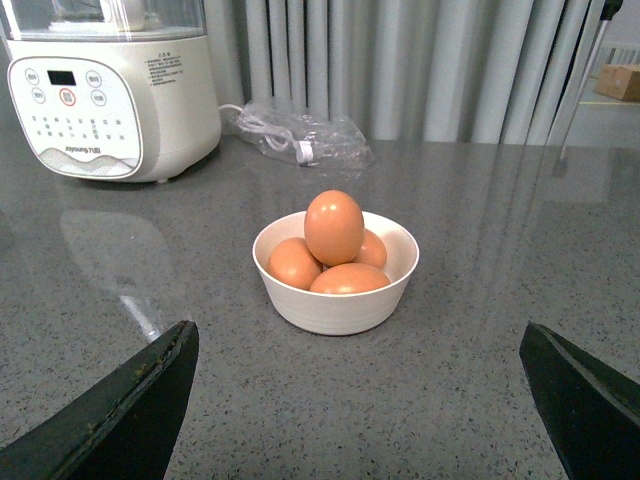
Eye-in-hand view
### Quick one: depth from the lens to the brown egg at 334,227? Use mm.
263 millimetres

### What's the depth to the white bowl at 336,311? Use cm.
24.8 centimetres

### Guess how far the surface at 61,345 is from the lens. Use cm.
26.7 centimetres

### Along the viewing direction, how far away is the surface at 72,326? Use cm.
28.2 centimetres

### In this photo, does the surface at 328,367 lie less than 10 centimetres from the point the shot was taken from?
nope

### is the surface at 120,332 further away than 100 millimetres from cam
yep

